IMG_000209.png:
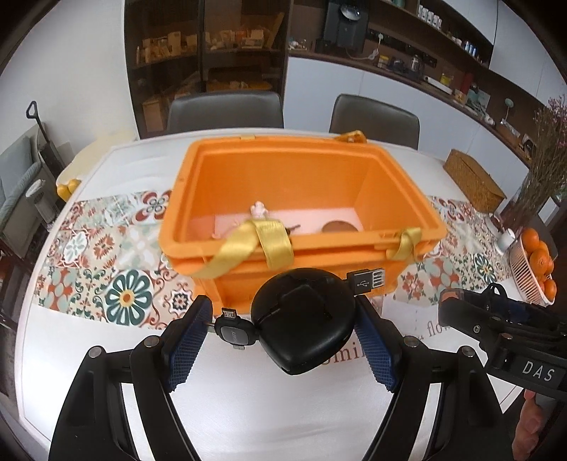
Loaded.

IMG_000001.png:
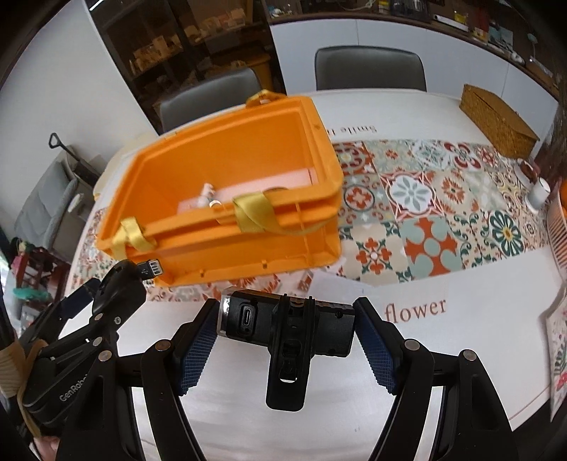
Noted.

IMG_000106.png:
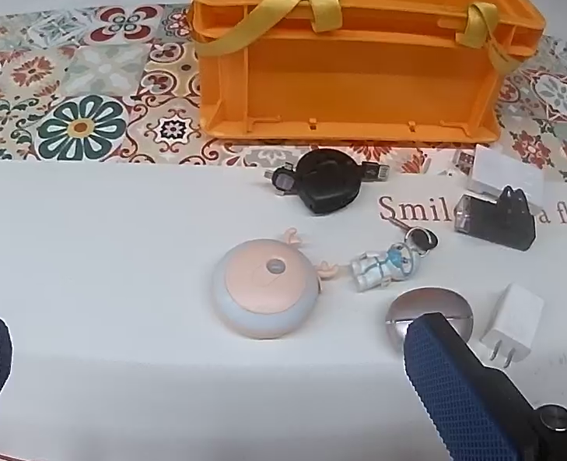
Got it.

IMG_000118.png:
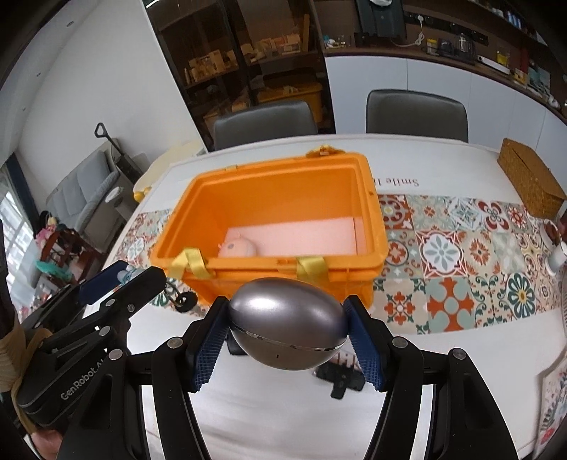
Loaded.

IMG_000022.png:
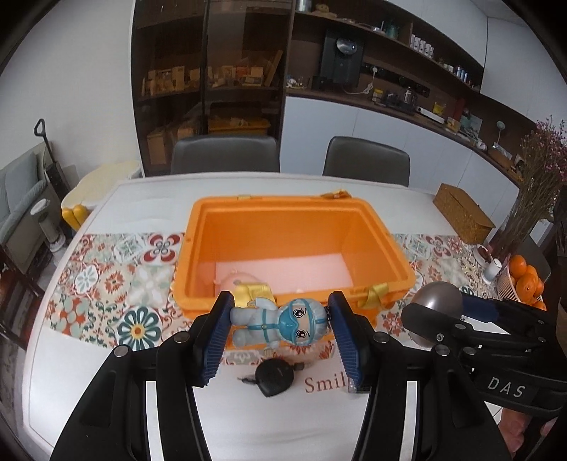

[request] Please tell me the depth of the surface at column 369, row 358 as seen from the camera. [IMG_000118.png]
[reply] 7.2 centimetres
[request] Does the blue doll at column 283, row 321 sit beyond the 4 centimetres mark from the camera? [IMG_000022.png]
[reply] yes
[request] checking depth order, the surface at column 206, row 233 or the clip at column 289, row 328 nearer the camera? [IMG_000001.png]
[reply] the clip at column 289, row 328
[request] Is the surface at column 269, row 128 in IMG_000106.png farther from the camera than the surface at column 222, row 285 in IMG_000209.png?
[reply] yes
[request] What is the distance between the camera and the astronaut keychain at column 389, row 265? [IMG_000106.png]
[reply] 33.7 centimetres
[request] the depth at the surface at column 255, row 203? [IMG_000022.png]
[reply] 33.4 centimetres
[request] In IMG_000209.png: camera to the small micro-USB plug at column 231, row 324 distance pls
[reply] 9.7 centimetres
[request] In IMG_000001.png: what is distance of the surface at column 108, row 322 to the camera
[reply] 9.4 centimetres
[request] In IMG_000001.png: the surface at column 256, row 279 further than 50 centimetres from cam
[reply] no
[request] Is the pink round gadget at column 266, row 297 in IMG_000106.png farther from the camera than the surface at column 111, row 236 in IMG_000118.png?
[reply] no
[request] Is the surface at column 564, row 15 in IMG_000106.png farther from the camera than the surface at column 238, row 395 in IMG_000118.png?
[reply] yes
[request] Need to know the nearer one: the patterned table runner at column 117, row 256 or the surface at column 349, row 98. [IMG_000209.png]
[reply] the patterned table runner at column 117, row 256
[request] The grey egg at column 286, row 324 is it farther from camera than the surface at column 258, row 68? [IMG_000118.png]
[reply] no
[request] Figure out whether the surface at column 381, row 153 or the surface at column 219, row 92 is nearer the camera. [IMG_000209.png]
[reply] the surface at column 381, row 153
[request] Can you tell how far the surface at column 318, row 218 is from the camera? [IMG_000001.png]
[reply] 18.4 centimetres
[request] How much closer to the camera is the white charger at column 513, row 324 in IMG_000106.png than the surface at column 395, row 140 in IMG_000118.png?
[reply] 24.1 centimetres
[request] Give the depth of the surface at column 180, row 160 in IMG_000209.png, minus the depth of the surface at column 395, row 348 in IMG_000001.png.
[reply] 40.8 centimetres
